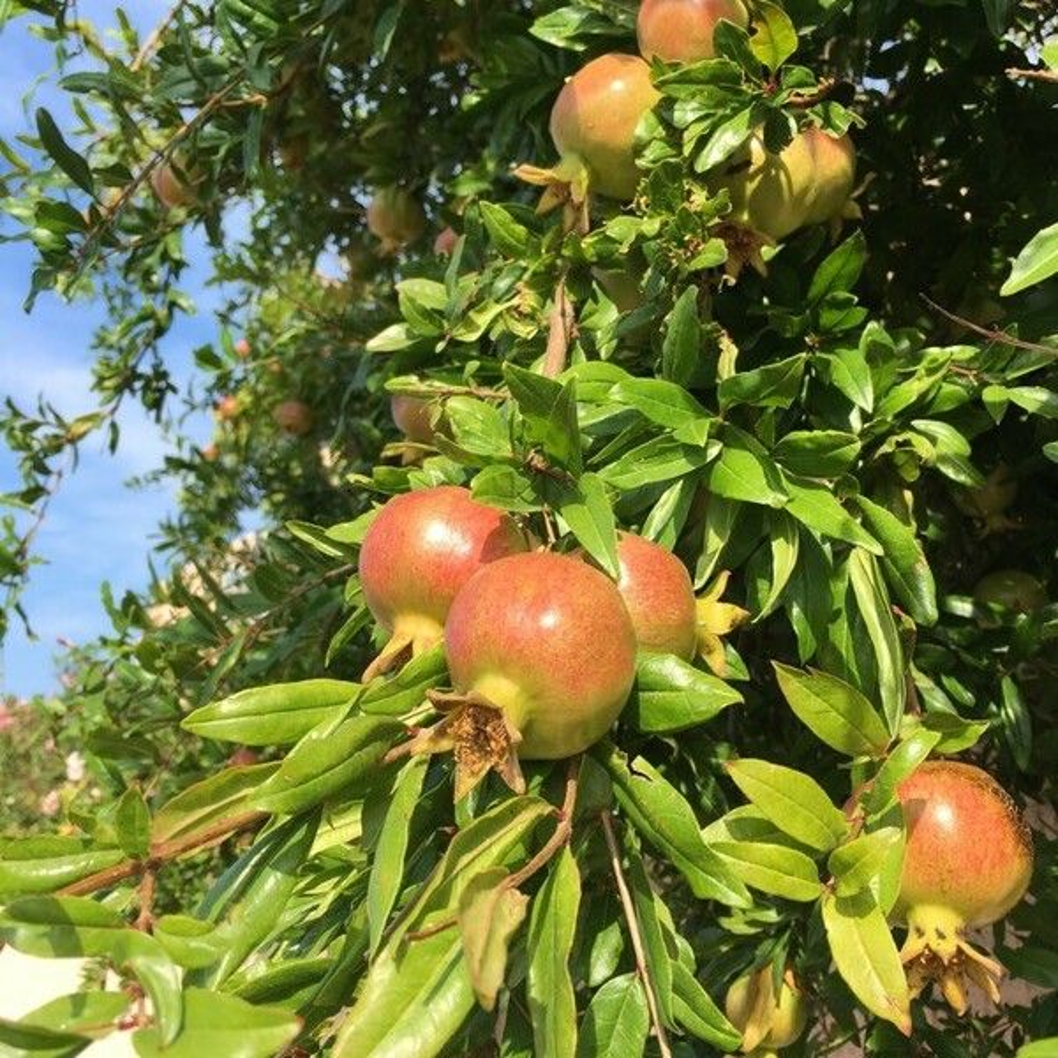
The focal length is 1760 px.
The pomegranate @ column 958, row 873 to the green leaf @ column 392, row 849, how far?
a: 0.214 m b: 0.307 m c: 0.442 m d: 0.635 m
=> a: 0.214 m
How much distance separates the camera from the pomegranate @ column 958, row 873?
a: 1.318 m b: 0.318 m c: 0.647 m
=> c: 0.647 m
Please compute the straight-line distance between the fruit stem @ column 635, row 935 and the pomegranate calyx @ column 471, row 741.
a: 0.089 m b: 0.407 m c: 0.191 m d: 0.870 m
=> a: 0.089 m
From the camera, how far is the green leaf @ column 392, row 849?
a: 0.584 m b: 1.031 m
=> a: 0.584 m
I'd like the distance from the camera to the fruit stem @ column 635, row 935.
a: 0.921 m b: 0.606 m
=> b: 0.606 m
